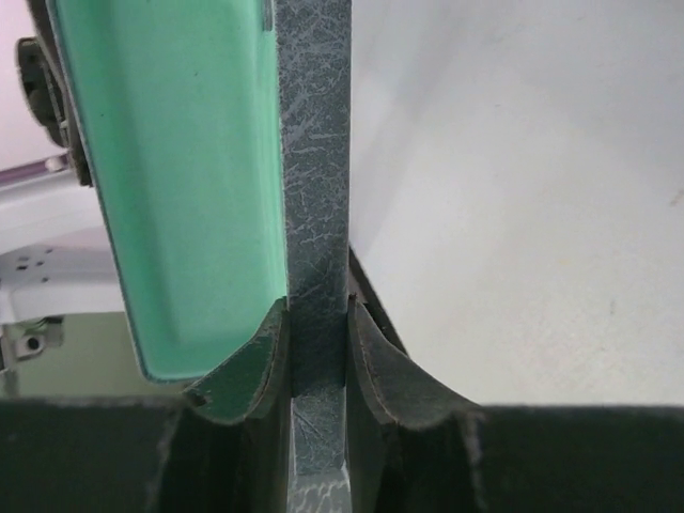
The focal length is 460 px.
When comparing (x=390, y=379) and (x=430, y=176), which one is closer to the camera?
(x=390, y=379)

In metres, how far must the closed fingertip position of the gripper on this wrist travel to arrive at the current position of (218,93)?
0.094

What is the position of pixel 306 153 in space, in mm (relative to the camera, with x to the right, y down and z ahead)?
(-8, -23, 105)

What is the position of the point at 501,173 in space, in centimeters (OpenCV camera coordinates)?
(12.2, -6.3, 35.7)

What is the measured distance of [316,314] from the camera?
0.119 meters

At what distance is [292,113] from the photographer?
0.333 feet

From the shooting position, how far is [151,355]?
20.5cm

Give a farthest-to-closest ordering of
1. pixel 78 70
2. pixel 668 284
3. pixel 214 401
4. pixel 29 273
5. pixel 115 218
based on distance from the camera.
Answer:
pixel 29 273
pixel 668 284
pixel 115 218
pixel 78 70
pixel 214 401

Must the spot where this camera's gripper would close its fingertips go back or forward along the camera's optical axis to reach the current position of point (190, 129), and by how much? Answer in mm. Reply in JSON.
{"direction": "forward", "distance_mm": 29}

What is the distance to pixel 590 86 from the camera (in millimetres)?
300

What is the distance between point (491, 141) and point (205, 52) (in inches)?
10.31

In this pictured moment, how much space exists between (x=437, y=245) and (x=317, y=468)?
0.308 m

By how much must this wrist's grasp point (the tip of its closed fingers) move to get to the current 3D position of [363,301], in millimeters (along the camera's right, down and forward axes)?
(31, 33, 360)

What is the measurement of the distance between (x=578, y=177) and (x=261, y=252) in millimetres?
220

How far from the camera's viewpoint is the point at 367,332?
0.111 metres

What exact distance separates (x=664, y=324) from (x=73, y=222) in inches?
16.03

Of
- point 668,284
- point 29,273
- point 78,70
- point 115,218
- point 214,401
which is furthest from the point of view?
point 29,273

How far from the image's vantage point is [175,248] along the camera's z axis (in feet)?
0.636

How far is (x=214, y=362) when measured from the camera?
0.214 meters

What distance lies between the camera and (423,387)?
0.080 m

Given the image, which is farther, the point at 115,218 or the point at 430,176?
the point at 430,176

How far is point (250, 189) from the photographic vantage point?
0.192 meters

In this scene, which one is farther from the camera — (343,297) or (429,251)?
(429,251)

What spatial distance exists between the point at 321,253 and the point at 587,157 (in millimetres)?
254

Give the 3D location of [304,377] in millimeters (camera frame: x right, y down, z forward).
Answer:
(-10, 33, 123)

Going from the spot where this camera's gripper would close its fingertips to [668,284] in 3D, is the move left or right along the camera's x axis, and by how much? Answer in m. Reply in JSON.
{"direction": "right", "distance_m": 0.183}

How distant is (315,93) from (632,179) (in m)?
0.248
